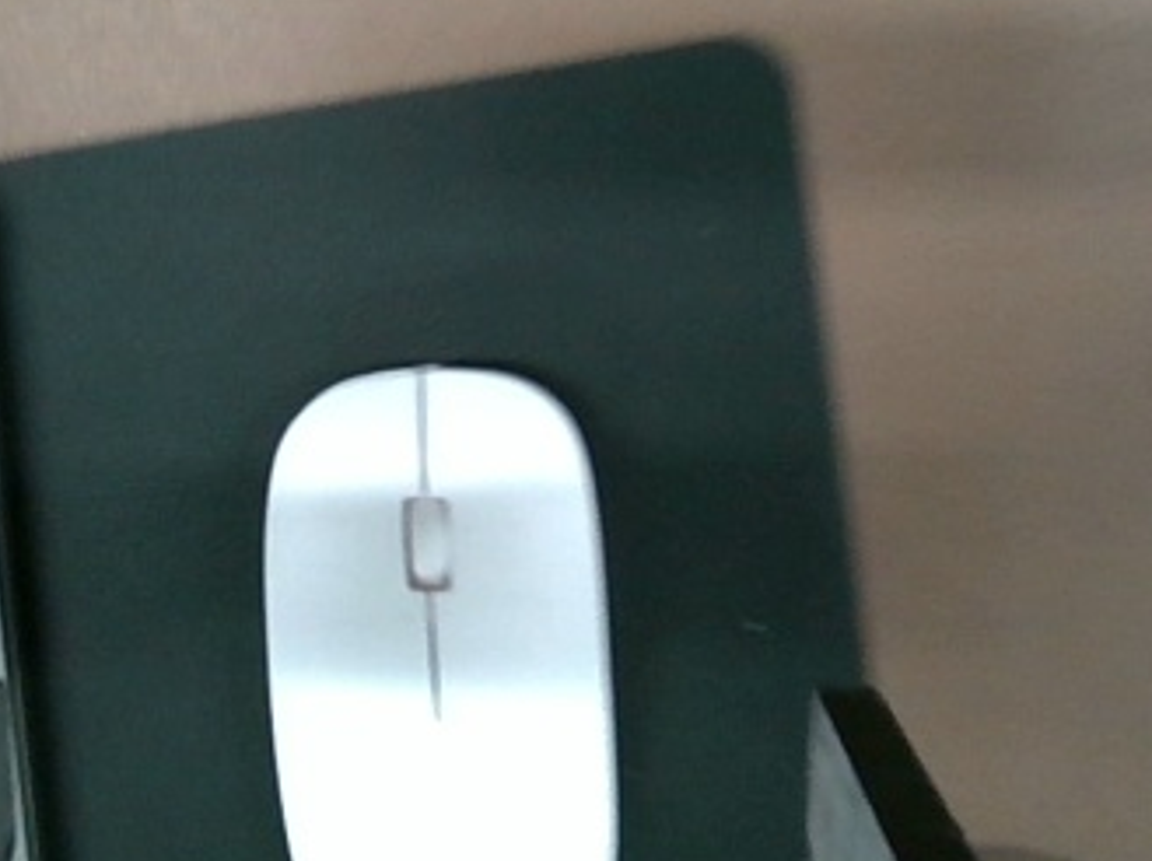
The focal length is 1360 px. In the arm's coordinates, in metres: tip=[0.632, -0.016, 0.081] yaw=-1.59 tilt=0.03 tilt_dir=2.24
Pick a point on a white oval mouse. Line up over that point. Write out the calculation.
White oval mouse: pixel (432, 512)
Spot straight below the gripper: (445, 566)
Error right in the image ≈ -0.001 m
Error up in the image ≈ 0.009 m
Image right, in the arm's axes = (cos(yaw), sin(yaw)) = (cos(-1.59), sin(-1.59)) = (-0.019, -1.000)
Image up, in the arm's axes = (-sin(yaw), cos(yaw)) = (1.000, -0.019)
Move = error right × image right + error up × image up = -0.001 × (-0.019, -1.000) + 0.009 × (1.000, -0.019) = (0.009, 0.001) m
Target = tip + move = (0.632, -0.016) + (0.009, 0.001) = (0.641, -0.015) m
Length of the move = √(0.009² + 0.001²) = 0.009 m
Lined up before the move (within 0.02 m)? 0.009 < 0.02, so yes
